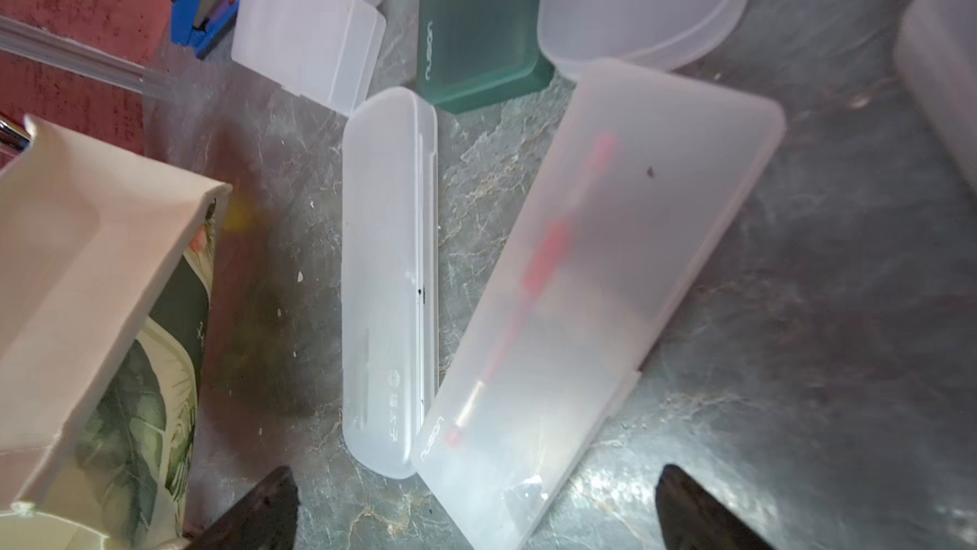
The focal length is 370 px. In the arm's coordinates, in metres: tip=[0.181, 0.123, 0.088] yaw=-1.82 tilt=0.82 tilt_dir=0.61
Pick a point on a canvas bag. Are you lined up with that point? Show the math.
Canvas bag: at (85, 234)
Where the gripper would land if it went straight down: (586, 418)
Offset right in the image ~ -0.305 m
Offset up in the image ~ 0.085 m
Image right, in the arm's axes = (cos(yaw), sin(yaw)) = (cos(-1.82), sin(-1.82)) = (-0.247, -0.969)
Image up, in the arm's axes = (-sin(yaw), cos(yaw)) = (0.969, -0.247)
Move = offset right * image right + offset up * image up = -0.305 * (-0.247, -0.969) + 0.085 * (0.969, -0.247) = (0.158, 0.275) m
Target = tip + move = (0.181, 0.123) + (0.158, 0.275) = (0.339, 0.398) m
Length of the move = sqrt(0.158**2 + 0.275**2) = 0.317 m
Lined up (within 0.02 m)? 0.317 >= 0.02, so no
